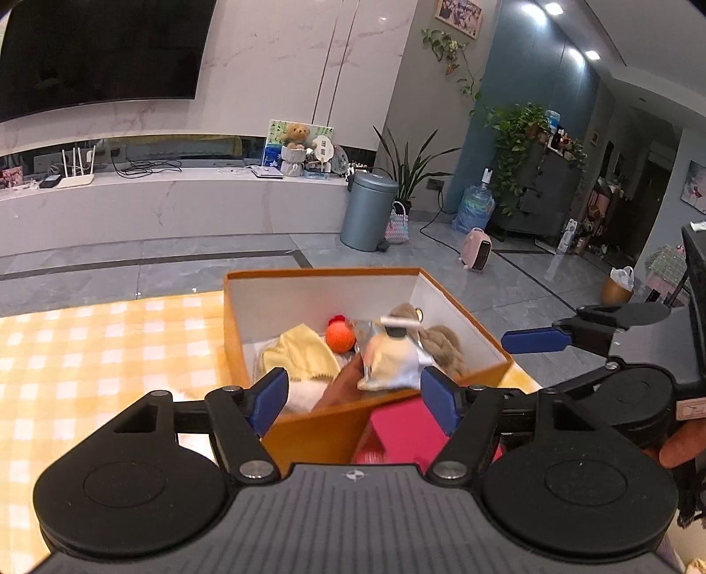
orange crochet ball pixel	(340, 338)
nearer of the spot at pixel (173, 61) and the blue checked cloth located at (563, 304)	not found
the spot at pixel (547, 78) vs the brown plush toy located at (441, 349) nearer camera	the brown plush toy located at (441, 349)
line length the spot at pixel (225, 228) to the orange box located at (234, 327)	143 centimeters
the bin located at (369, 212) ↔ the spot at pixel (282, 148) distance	58 centimeters
